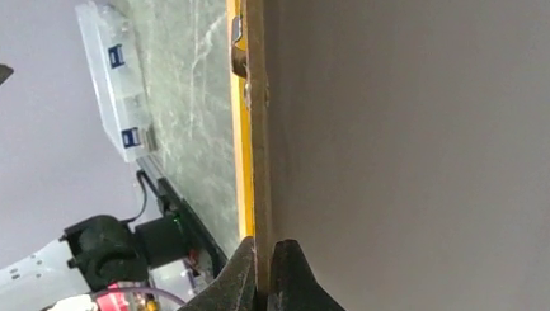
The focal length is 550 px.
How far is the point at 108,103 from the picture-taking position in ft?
2.56

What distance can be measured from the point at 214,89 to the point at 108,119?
0.35 metres

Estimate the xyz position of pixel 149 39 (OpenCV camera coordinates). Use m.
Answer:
(-0.150, -0.138, 0.673)

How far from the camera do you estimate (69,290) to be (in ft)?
2.19

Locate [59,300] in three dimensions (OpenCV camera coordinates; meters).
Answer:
(-0.260, 0.175, 0.666)

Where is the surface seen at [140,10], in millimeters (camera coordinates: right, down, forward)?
(-159, -171, 667)

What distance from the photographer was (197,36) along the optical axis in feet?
1.70

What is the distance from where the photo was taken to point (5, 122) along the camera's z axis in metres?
0.86

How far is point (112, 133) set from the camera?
0.82 m

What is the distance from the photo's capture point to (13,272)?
656 mm

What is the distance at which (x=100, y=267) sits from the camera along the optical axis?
0.67 metres

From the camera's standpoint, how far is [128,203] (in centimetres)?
103.6

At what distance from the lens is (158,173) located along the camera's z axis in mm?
833
